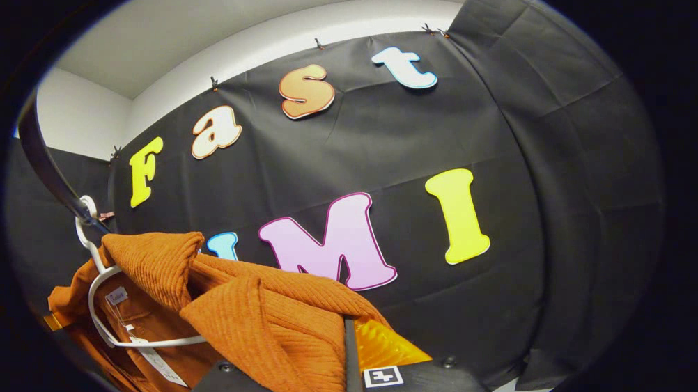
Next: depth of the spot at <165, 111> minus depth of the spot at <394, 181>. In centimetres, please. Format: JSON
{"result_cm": 46.6}
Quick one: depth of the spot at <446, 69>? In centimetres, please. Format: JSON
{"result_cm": 70.6}
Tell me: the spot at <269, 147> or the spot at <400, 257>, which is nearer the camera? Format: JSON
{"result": "spot at <400, 257>"}
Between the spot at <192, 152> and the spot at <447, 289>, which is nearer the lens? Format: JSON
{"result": "spot at <447, 289>"}
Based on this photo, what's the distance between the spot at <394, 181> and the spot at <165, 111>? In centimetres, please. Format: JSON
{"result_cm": 166.6}
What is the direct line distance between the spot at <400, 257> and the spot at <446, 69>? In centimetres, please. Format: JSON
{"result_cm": 82.8}
